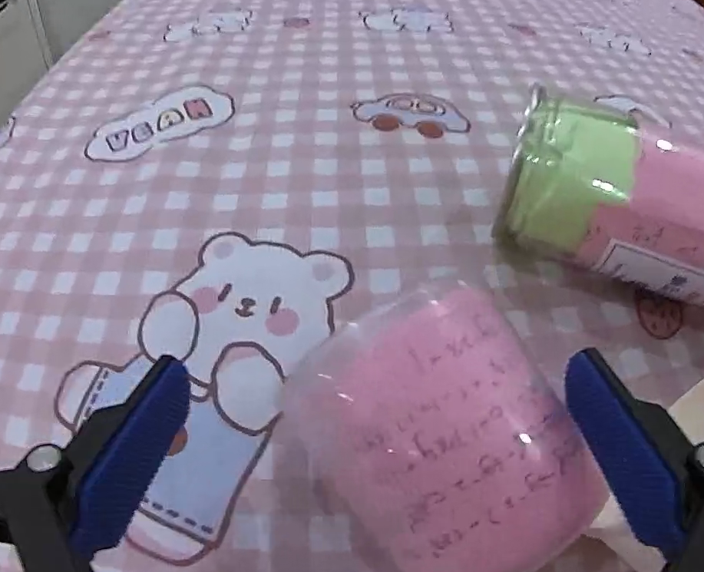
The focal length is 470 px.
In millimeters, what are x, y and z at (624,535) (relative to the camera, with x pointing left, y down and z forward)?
(-69, 68, 97)

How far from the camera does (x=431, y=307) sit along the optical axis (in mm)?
104

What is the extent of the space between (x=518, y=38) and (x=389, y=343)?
35.6 centimetres

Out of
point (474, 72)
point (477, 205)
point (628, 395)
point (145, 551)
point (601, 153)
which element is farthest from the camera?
point (474, 72)

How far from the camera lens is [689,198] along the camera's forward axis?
5.43 inches

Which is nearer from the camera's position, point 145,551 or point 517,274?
point 145,551

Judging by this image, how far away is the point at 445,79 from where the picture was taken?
29.4cm

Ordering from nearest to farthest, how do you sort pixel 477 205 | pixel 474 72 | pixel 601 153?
pixel 601 153 < pixel 477 205 < pixel 474 72

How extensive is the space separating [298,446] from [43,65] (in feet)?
4.970

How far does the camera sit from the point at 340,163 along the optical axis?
9.34 inches

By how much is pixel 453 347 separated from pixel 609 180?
9.7 cm

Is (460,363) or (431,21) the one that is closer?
(460,363)

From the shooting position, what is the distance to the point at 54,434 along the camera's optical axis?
14.5cm

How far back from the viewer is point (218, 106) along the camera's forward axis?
0.890ft

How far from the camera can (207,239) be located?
20.4 centimetres

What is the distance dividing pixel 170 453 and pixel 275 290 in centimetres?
7.7

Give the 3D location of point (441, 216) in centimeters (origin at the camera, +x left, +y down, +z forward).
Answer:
(-4.1, -3.1, 21.4)

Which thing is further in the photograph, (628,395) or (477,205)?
(477,205)

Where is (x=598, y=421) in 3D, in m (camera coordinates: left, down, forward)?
(-0.053, 0.032, 0.091)

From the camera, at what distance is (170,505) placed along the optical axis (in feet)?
0.442

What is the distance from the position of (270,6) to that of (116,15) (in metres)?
0.172

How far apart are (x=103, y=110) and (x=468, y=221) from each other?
24.7 cm

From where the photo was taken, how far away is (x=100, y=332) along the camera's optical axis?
173 millimetres
